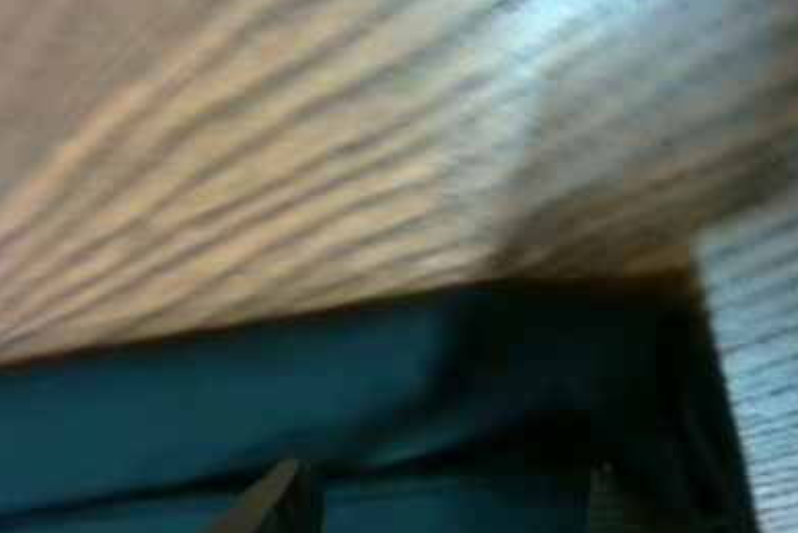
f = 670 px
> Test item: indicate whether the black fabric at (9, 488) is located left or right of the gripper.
Left
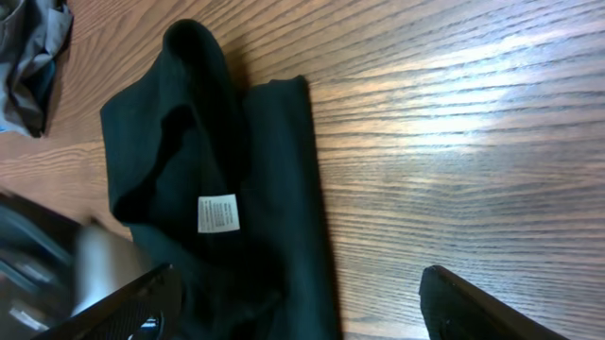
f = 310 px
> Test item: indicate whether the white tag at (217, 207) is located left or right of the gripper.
Left
